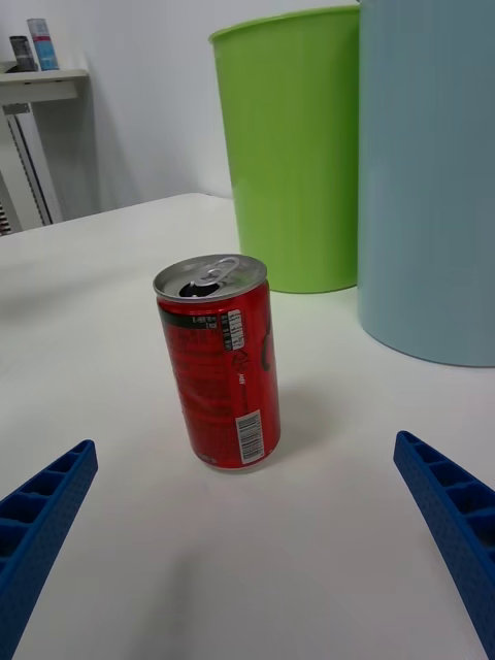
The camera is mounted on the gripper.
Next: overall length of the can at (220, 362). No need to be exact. 0.11 m
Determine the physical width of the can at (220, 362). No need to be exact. 0.05 m
